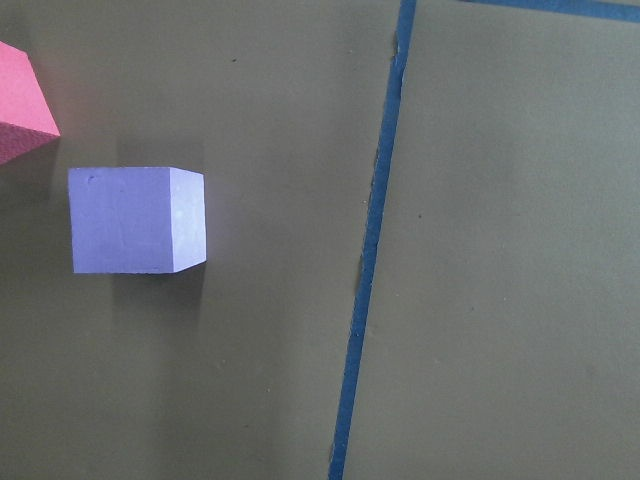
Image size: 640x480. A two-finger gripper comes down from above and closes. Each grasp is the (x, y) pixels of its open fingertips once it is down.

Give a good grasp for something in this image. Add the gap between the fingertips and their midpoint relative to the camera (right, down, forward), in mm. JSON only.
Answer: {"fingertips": [[134, 283], [138, 152]], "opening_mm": 82, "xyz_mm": [-116, -12, 291]}

